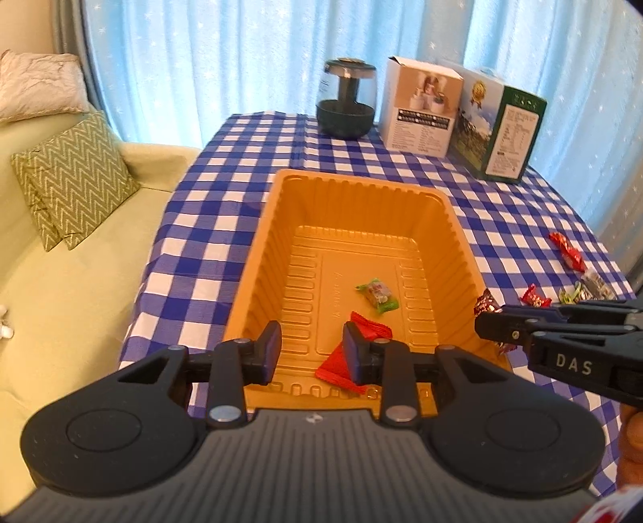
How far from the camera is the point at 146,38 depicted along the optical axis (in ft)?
2.458

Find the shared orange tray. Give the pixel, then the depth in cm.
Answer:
[257, 257], 24.9 cm

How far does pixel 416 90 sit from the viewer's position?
0.486 meters

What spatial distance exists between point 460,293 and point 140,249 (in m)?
0.843

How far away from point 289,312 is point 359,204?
15.8 centimetres

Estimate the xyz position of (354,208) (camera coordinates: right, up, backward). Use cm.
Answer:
(5.0, 5.6, -36.3)

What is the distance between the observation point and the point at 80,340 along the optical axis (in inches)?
22.15

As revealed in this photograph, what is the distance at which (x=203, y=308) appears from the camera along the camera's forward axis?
0.924ft

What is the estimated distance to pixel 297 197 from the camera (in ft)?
1.174

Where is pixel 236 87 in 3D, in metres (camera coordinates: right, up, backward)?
(-0.253, 0.552, -0.862)

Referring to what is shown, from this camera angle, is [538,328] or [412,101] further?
[412,101]

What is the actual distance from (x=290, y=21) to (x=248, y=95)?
294 mm

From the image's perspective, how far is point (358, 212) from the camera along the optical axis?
365mm

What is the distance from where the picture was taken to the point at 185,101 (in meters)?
0.921

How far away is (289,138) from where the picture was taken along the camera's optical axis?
0.575 m

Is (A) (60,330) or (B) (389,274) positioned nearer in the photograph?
(B) (389,274)

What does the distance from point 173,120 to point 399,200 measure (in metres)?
1.018

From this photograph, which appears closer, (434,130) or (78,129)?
(434,130)
